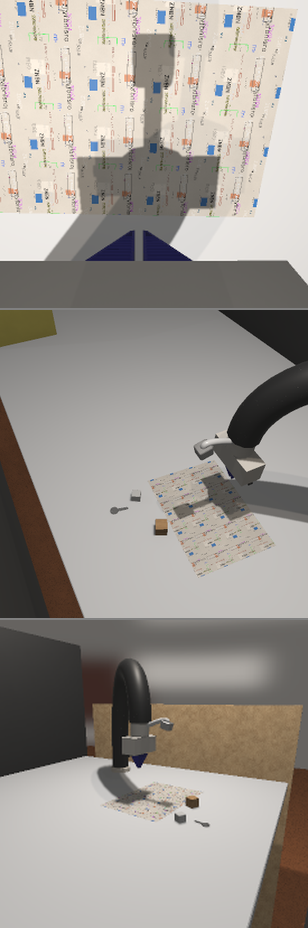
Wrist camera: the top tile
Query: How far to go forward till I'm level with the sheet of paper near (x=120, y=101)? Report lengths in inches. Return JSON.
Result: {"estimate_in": 3.7}
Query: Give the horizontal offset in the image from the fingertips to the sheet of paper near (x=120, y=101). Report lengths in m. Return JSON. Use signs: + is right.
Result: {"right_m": -0.018}
